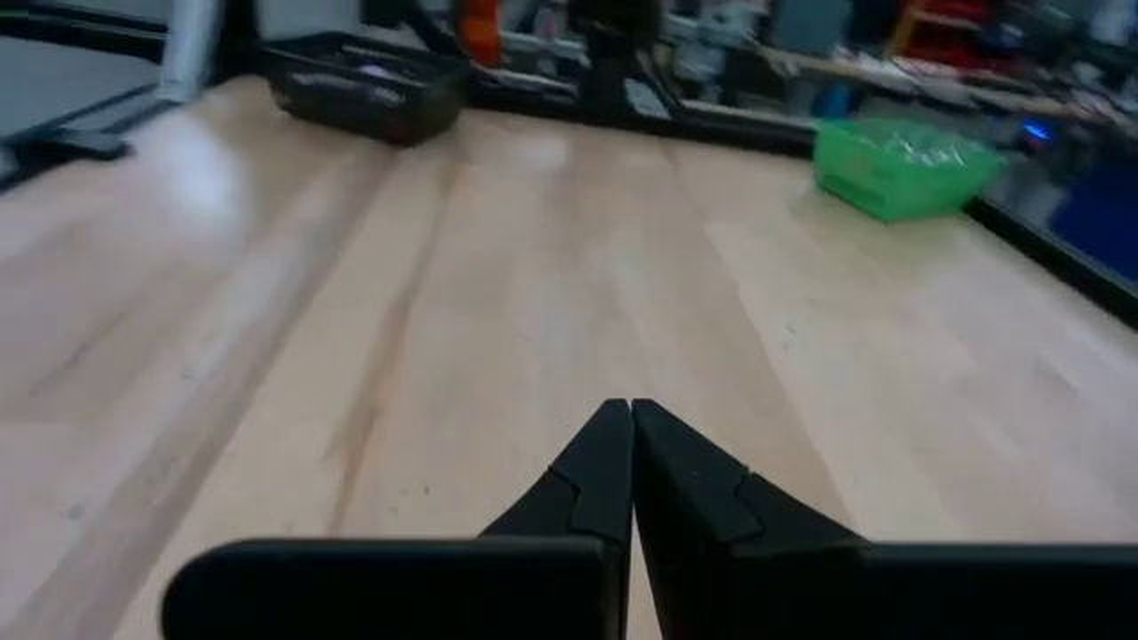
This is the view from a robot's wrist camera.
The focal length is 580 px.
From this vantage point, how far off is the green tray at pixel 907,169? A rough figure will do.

48 cm.

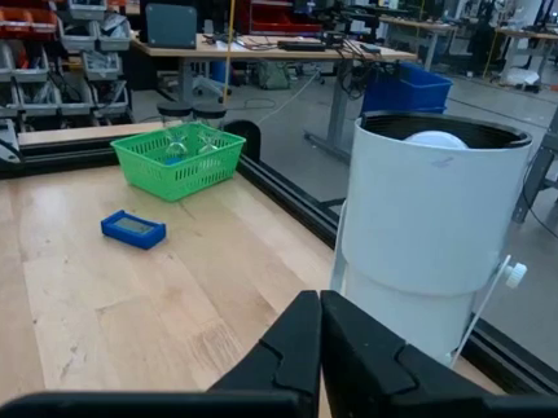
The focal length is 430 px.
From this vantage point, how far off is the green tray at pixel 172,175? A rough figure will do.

51 cm.

